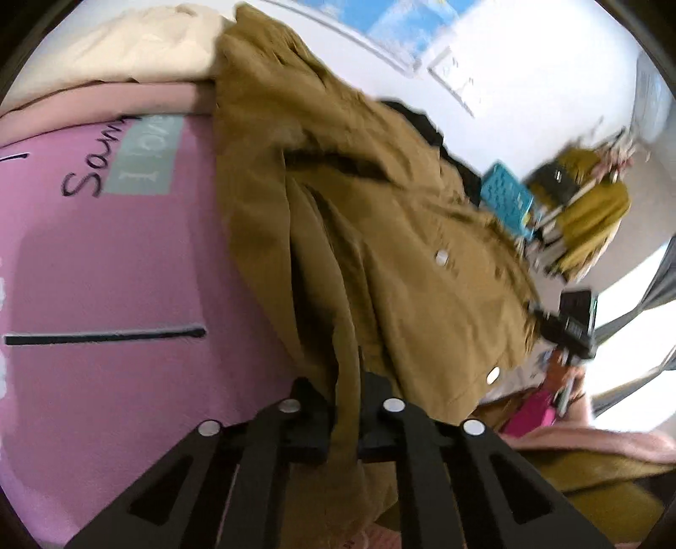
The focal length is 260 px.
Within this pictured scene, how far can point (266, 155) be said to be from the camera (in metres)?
0.138

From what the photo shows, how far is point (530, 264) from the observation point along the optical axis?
1.113 metres

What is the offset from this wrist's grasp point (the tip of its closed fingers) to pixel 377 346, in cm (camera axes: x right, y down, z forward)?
(2.3, -0.2, 1.7)

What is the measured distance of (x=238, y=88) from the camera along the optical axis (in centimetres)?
14.3

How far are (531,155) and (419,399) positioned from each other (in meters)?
1.197

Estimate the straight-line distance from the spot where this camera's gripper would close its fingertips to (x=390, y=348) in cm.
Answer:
3.4

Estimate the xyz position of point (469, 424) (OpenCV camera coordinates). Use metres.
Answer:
(0.040, 0.041, 0.064)

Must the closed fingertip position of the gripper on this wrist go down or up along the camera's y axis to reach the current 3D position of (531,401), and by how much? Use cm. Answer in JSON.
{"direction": "down", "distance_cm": 42.2}

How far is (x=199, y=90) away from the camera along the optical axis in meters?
0.158

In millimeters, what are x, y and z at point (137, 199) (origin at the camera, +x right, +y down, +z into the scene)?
(-123, -55, 118)

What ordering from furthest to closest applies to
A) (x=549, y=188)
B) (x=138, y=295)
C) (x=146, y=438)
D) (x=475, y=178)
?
1. (x=549, y=188)
2. (x=475, y=178)
3. (x=138, y=295)
4. (x=146, y=438)

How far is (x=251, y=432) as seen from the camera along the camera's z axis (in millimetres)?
64

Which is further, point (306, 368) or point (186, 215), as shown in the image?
point (186, 215)

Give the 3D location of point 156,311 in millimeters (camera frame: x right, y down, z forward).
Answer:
(-86, 11, 103)

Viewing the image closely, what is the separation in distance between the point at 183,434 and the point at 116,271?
86 millimetres

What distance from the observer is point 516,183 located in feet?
2.452

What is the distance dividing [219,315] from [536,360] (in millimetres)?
2070

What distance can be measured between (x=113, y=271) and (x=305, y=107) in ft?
0.547

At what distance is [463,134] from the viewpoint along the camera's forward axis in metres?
0.623

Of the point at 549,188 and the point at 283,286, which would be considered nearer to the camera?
the point at 283,286

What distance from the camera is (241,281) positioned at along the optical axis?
0.454 ft

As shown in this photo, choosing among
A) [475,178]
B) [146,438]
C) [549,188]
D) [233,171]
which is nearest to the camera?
[146,438]

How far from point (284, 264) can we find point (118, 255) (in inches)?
3.66

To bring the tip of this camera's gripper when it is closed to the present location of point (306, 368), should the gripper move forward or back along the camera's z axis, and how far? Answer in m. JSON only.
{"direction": "back", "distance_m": 0.037}

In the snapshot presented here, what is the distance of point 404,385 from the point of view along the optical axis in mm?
140

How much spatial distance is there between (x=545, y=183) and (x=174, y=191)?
4.515 feet
